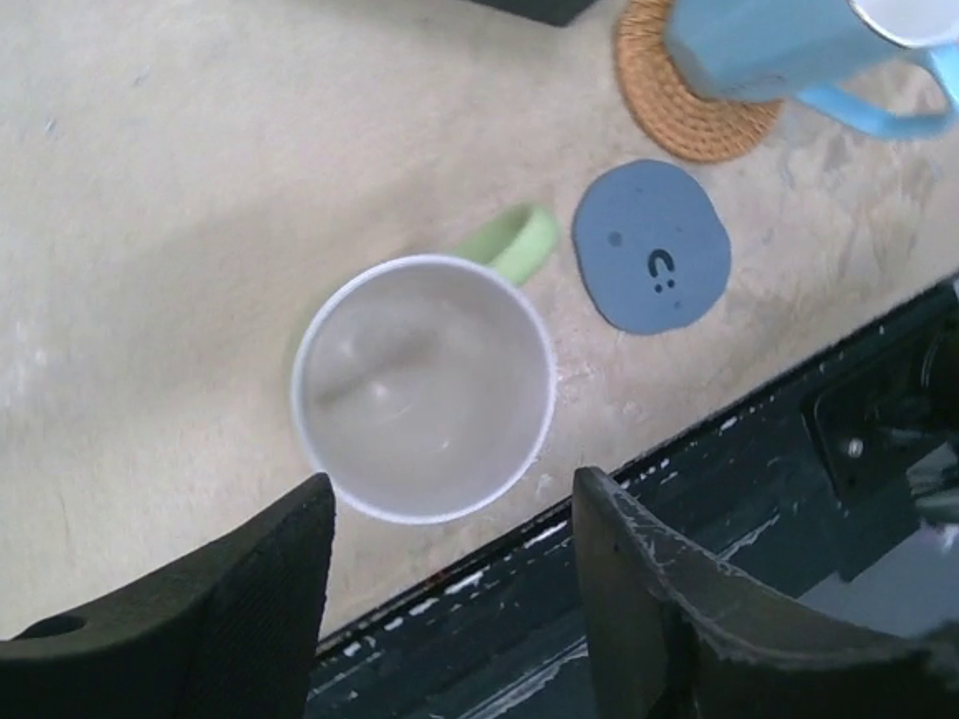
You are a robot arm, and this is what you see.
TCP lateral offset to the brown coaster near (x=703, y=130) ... 0.11 metres right
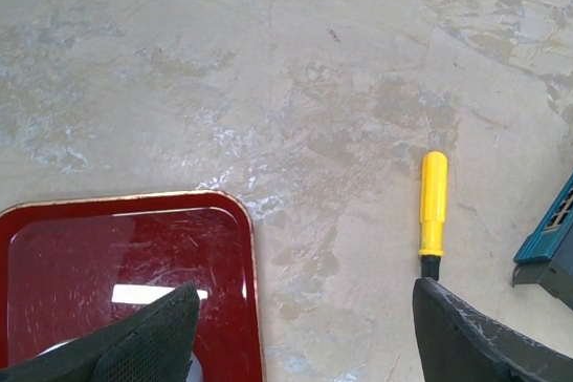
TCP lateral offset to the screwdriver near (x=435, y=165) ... 0.09 metres right
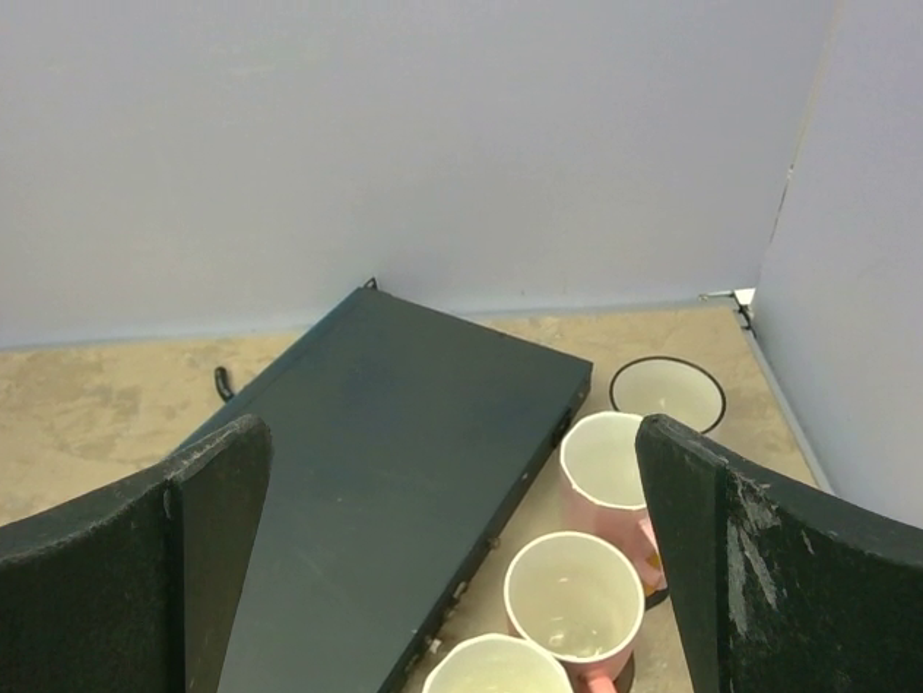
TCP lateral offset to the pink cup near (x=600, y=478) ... 0.10 metres right
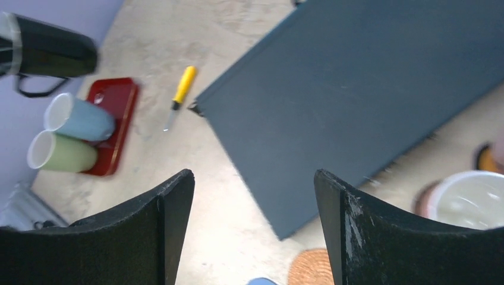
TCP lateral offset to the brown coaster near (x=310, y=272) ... 0.08 metres right
